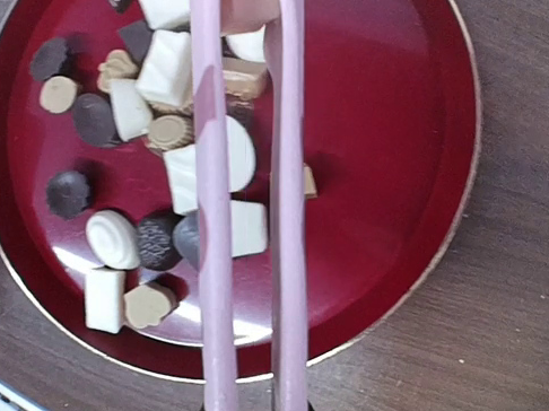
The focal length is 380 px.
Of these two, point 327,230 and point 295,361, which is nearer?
point 295,361

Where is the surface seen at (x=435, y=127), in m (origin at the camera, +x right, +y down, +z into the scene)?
(0.087, -0.042, 0.192)

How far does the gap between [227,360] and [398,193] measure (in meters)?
0.154

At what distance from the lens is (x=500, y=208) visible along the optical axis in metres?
0.192

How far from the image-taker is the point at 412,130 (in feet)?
0.635

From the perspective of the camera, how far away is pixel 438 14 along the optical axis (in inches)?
6.88

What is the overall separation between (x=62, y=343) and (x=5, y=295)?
0.060 metres

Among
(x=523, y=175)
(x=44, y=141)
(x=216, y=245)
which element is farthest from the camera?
(x=44, y=141)

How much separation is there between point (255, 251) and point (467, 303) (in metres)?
0.124

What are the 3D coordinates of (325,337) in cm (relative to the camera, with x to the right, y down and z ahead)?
(2.7, 6.7, 18.9)

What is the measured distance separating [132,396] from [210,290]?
0.677ft

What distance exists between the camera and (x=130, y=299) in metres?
0.194

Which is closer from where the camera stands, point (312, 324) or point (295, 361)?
point (295, 361)

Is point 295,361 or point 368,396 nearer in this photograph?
point 295,361

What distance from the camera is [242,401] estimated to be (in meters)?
0.211

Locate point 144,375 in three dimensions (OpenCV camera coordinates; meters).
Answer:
(-0.081, 0.108, 0.217)

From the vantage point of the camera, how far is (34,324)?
0.225 metres

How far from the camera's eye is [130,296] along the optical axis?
19.4 cm

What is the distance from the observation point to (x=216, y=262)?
0.064m

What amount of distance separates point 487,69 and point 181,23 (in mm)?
176

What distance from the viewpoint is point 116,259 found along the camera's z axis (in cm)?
19.8

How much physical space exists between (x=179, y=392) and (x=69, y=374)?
84 mm

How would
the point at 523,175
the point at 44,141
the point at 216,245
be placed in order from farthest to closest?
the point at 44,141, the point at 523,175, the point at 216,245
